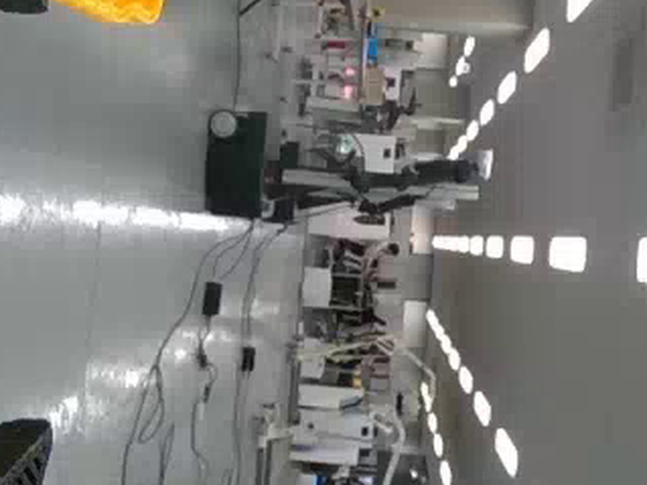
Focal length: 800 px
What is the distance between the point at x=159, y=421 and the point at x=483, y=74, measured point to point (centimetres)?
636.6 cm

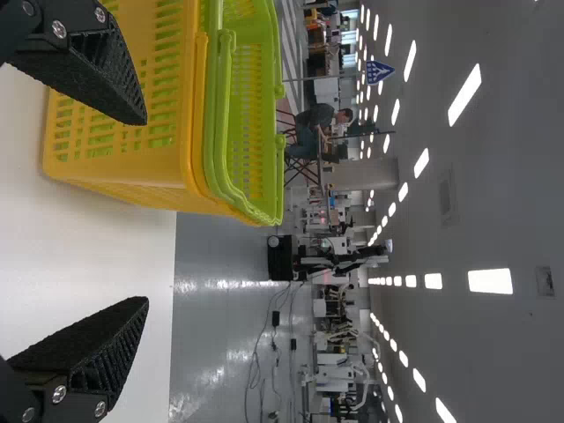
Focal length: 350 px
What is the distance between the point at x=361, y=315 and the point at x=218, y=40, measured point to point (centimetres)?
864.3 cm

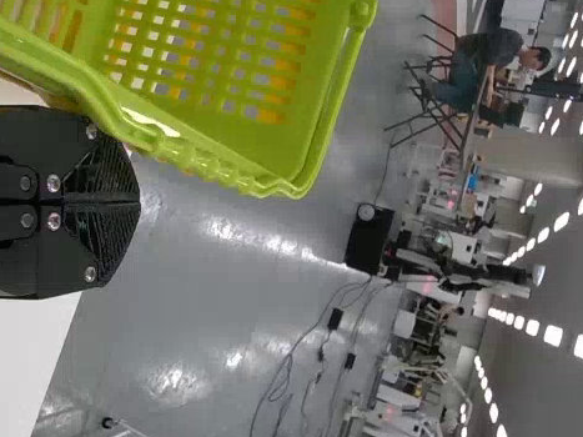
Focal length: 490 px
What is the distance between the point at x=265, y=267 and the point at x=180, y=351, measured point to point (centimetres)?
75.9 cm

